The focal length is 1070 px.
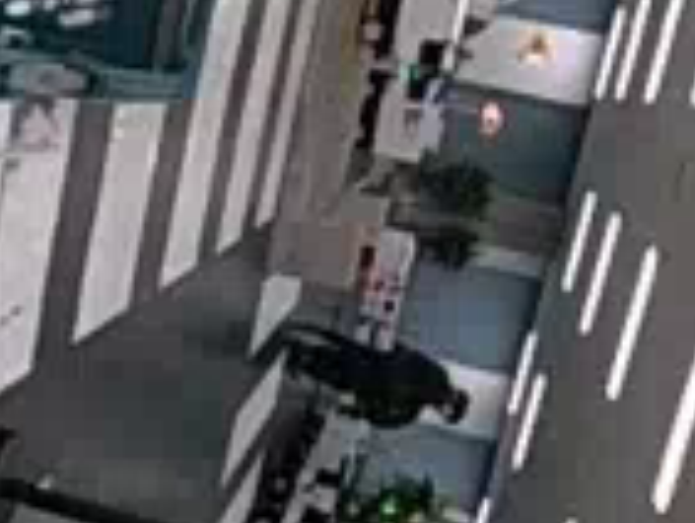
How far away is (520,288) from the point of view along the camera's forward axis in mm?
11587

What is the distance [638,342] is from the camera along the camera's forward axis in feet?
27.711

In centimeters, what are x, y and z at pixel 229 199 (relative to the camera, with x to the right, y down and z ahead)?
(-58.9, -30.1, 520.9)

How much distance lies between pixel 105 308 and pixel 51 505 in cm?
87.3

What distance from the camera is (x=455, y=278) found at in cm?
1161.3

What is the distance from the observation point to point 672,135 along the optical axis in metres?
9.137

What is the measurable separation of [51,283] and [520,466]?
8.660m

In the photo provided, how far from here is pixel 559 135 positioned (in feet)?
37.901

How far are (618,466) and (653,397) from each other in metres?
0.677

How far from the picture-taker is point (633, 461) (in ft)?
24.772

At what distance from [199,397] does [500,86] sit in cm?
684.1

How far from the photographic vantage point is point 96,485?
13.219 feet

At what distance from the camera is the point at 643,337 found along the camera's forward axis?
8380 millimetres

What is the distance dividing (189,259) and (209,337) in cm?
97.1

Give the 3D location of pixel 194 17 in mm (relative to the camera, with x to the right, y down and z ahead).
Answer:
(-69, -109, 475)

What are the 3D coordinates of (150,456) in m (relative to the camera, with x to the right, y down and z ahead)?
(-0.919, 0.904, 4.884)

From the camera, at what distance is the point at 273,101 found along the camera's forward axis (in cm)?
565.1
